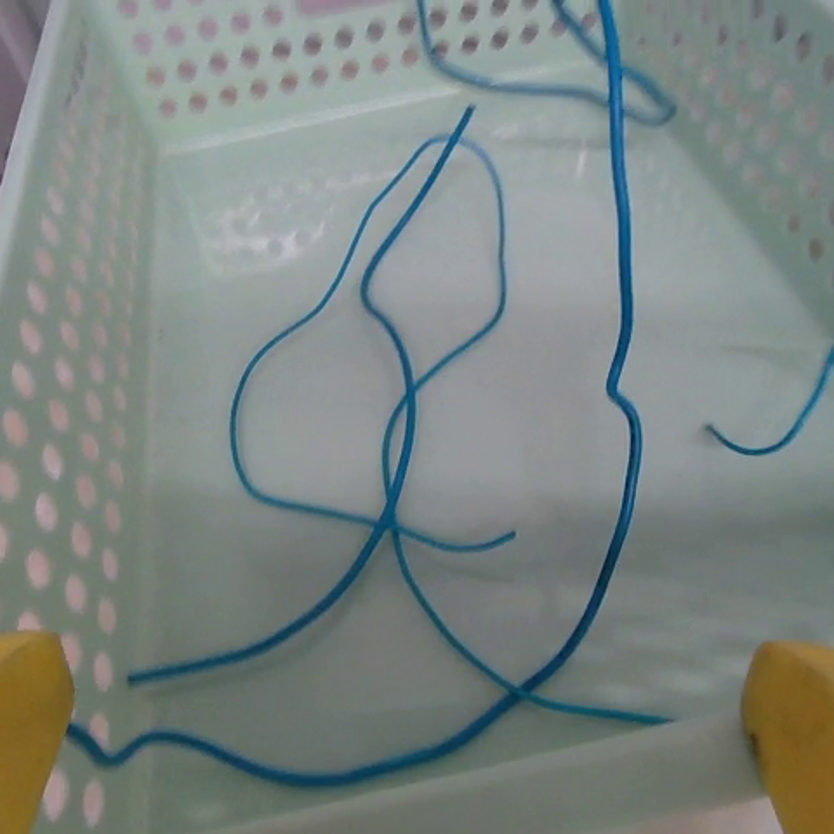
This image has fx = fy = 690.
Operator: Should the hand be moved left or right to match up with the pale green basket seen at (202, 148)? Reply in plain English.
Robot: Easy: left.
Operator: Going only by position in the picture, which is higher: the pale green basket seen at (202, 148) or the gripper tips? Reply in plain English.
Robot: The pale green basket seen at (202, 148) is higher in the picture.
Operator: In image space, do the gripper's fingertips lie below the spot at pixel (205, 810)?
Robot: No.
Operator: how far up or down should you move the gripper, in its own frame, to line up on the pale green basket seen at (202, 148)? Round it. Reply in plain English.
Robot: Moving 5 cm up aligns it.
